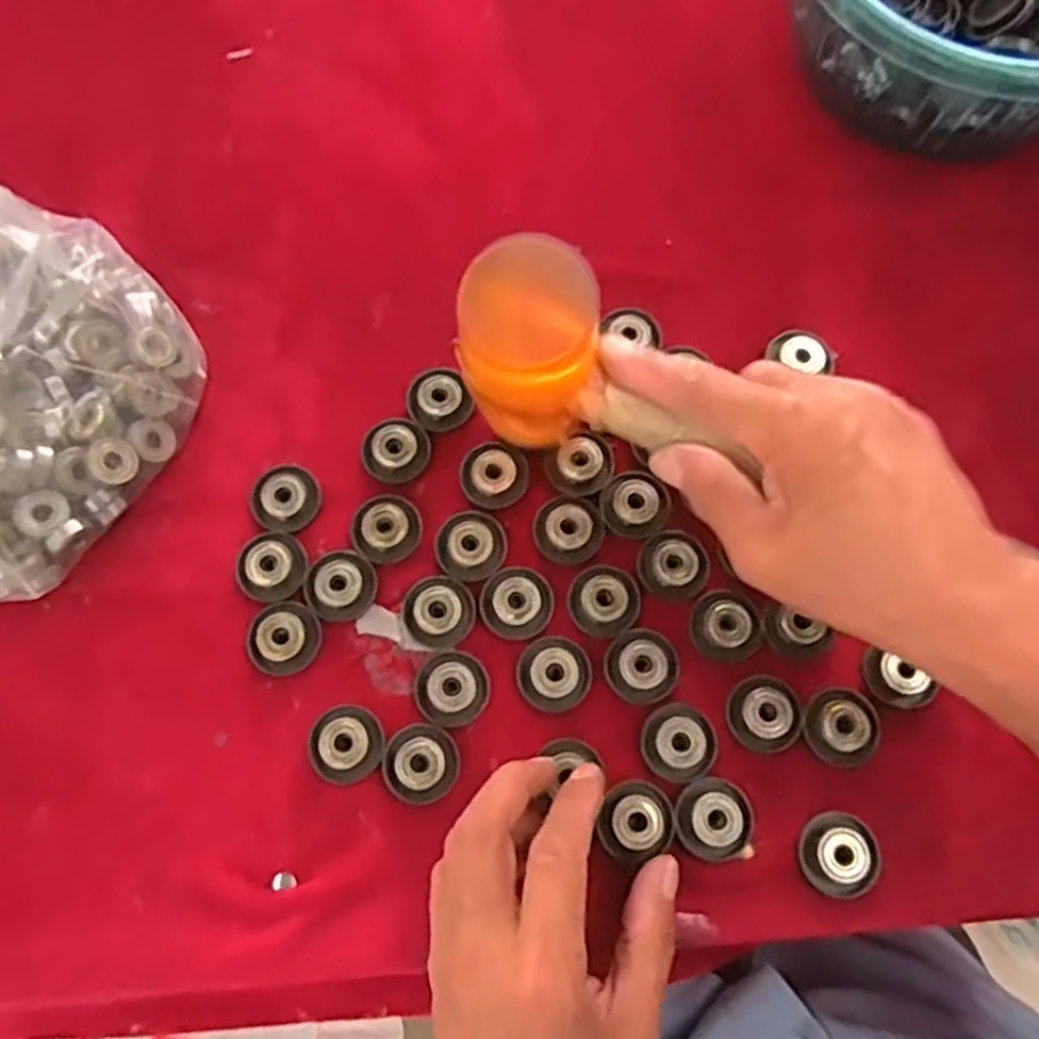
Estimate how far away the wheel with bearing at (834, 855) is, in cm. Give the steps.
Endpoints: (838, 811), (838, 899)
True size ≈ 3.7 cm
Apparent size = 899 - 811 = 88 px
Focal length ≈ 810 px
Depth = focal length × true size / apparent size = 810 × 3.7 / 88 = 34.1 cm
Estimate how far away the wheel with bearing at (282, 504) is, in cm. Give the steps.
Endpoints: (251, 499), (321, 499)
True size ≈ 3.2 cm
Apparent size = 321 - 251 = 70 px
Depth = focal length × true size / apparent size = 810 × 3.2 / 70 = 37.0 cm
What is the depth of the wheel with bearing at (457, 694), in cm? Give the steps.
Endpoints: (452, 650), (452, 729)
True size ≈ 3.5 cm
Apparent size = 729 - 650 = 79 px
Depth = focal length × true size / apparent size = 810 × 3.5 / 79 = 35.9 cm
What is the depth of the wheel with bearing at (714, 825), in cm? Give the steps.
Endpoints: (715, 777), (715, 863)
True size ≈ 3.7 cm
Apparent size = 863 - 777 = 86 px
Depth = focal length × true size / apparent size = 810 × 3.7 / 86 = 34.8 cm
